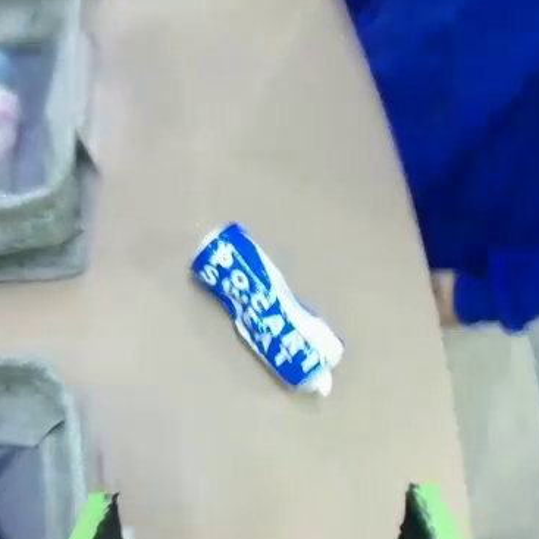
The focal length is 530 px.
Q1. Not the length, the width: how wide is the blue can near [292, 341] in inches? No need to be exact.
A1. Approx. 2 in

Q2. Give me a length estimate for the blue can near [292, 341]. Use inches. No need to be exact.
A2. Approx. 5 in

